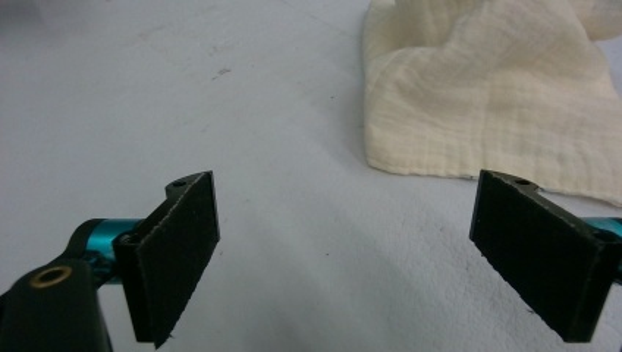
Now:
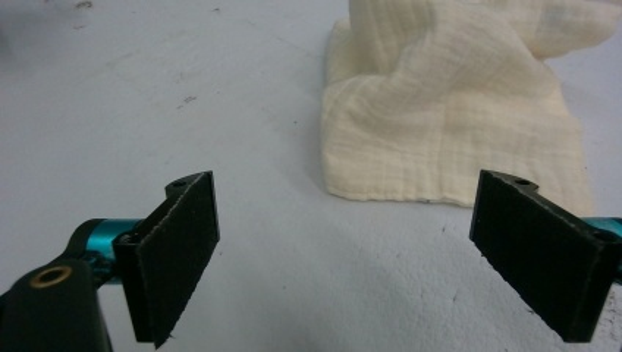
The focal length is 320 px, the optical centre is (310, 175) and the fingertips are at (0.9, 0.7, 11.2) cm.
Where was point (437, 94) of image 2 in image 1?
[485, 70]
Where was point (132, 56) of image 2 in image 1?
[165, 28]
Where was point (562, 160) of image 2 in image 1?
[611, 142]
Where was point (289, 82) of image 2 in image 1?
[325, 59]
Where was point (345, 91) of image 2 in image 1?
[393, 62]
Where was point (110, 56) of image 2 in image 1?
[142, 28]
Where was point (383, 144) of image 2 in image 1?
[427, 119]
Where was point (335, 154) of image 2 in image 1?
[379, 126]
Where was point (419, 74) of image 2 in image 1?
[473, 45]
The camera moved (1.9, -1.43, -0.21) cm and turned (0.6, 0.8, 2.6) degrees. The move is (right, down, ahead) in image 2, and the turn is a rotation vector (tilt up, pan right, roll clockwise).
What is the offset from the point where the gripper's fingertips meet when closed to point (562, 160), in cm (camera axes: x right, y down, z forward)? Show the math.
In image 1: (611, 142)
Lens distortion: small
Corrected for the turn = (611, 142) rotated by (-0.6, -0.8, -2.6) degrees = (601, 132)
Disparity in x = 601 - 562 = 39 px
Pixels from centre = 601 - 310 = 291 px
Depth = (focal length × move right - pixels from centre × move ahead) / disparity = (320 × 1.9 - 291 × (-0.21)) / 39 = (608 - (-61.11)) / 39 = 669.11 / 39 = 17.2 cm
Right of the camera ≈ 13.7 cm
Down from the camera ≈ -0.8 cm
From the fingertips = (right, down, depth) - fingertips = (13.7, -0.8, 17.2) - (0.9, 0.7, 11.2) = (12.8, -1.5, 6.0) cm
Between the fingers? no
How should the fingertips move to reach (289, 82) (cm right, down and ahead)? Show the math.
In image 1: (325, 59)
Lens distortion: small
Corrected for the turn = (325, 59) rotated by (-0.6, -0.8, -2.6) degrees = (315, 62)
Disparity in x = 315 - 289 = 26 px
Pixels from centre = 315 - 310 = 5 px
Depth = (focal length × move right - pixels from centre × move ahead) / disparity = (320 × 1.9 - 5 × (-0.21)) / 26 = (608 - (-1.05)) / 26 = 609.05 / 26 = 23.4 cm
Right of the camera = (x - centre x) × depth / focal length = (289 - 310) × 23.4 / 320 = -1.5 cm
Down from the camera = (y - centre y) × depth / focal length = (82 - 175) × 23.4 / 320 = -6.8 cm
From the fingertips = (right, down, depth) - fingertips = (-1.5, -6.8, 23.4) - (0.9, 0.7, 11.2) = (-2.4, -7.5, 12.2) cm
Between the fingers? no
